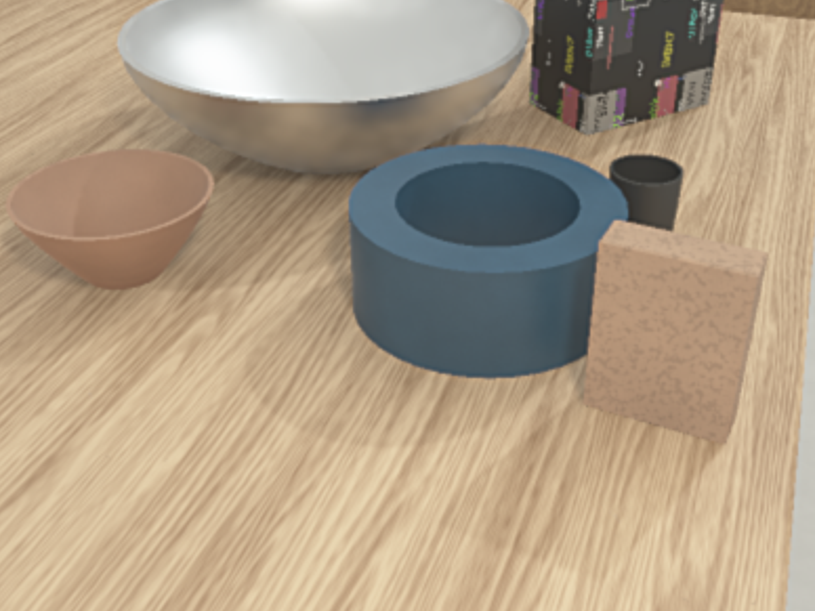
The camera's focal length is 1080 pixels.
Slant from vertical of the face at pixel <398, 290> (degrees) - 0°
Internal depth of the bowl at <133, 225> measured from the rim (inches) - 1.5 inches
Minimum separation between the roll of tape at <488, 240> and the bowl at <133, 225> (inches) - 2.5 inches
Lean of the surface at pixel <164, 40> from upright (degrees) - 31°
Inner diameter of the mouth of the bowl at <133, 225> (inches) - 3.3 inches
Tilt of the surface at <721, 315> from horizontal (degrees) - 90°
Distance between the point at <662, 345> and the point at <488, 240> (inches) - 5.4 inches
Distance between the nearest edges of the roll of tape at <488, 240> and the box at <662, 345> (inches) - 0.6 inches
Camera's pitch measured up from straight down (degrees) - 57°
